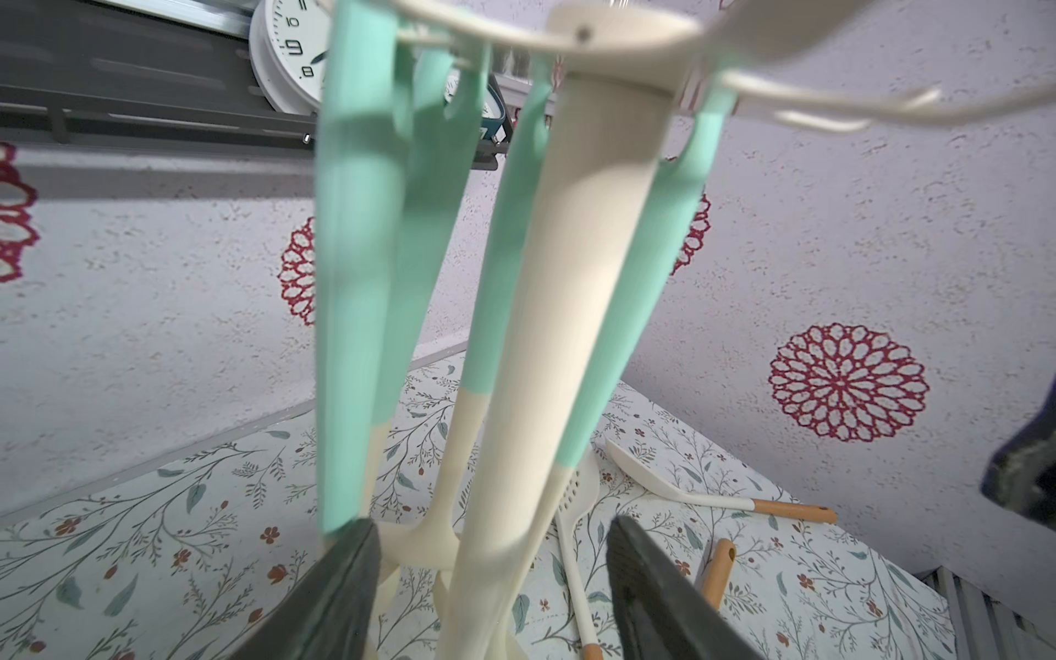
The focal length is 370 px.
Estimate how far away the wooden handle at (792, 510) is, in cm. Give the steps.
True size ≈ 12.2 cm
Opposite edges: (754, 506), (836, 516)
Size in the image = √((836 − 754)² + (516 − 506)²) = 83 px
Depth = focal length × true size ÷ size in the image = 370 × 12.2 ÷ 83 = 54.4 cm
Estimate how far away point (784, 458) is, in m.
0.614
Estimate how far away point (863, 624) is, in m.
0.426
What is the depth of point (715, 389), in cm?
66.2
